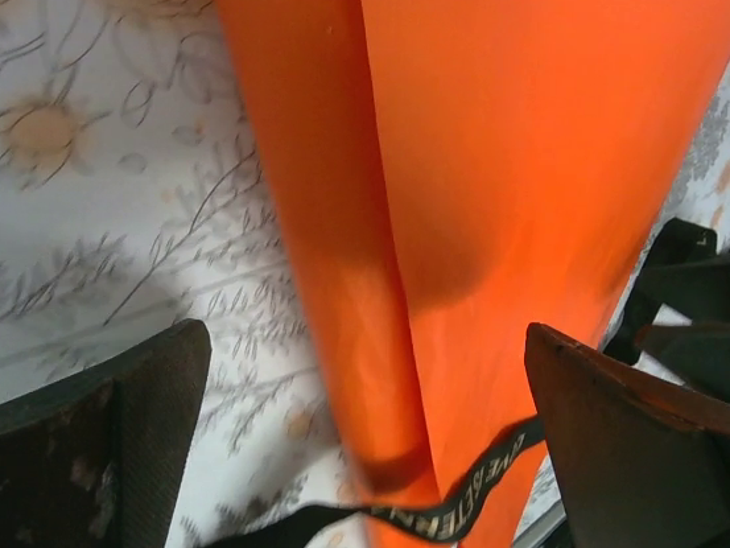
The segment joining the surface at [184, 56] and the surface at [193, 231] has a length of 4.7 cm.
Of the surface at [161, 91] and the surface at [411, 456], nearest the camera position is the surface at [161, 91].
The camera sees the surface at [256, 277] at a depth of 16.5 cm.
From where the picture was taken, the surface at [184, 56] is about 12.8 cm away.
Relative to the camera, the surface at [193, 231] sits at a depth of 14.6 cm.
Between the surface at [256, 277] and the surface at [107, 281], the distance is 4.5 cm.
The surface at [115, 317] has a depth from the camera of 14.0 cm.
